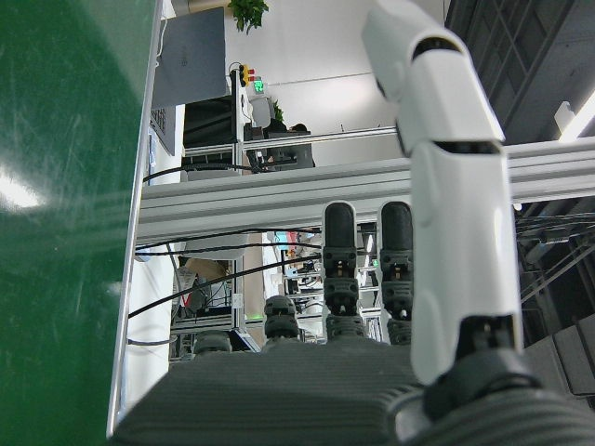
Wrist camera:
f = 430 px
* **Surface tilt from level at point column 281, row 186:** 85°
